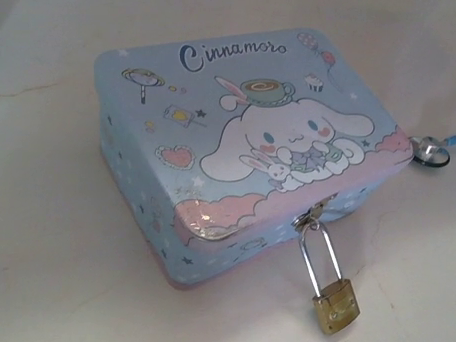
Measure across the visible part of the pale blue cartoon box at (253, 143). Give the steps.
True span: about 13.3 cm
Edge pixels: (206, 39), (294, 231)
Span in pixels = sqrt((294 - 206)^2 + (231 - 39)^2) = 211 px
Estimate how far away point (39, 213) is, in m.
0.237
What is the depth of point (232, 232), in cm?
18.7
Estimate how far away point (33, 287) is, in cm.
21.7
